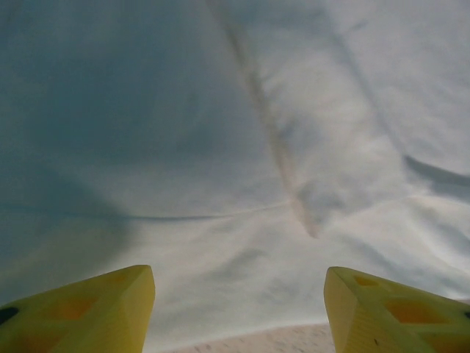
Query: tool tip to the cloth seen at (221, 147), in tool frame
Result: Measured from the fingertips in the gripper frame, the cloth seen at (221, 147) lies 0.8 cm to the left, 2.6 cm up and 5.3 cm forward.
